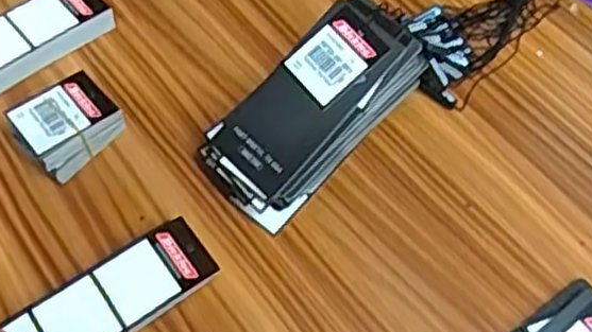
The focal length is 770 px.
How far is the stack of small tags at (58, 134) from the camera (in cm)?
43.5
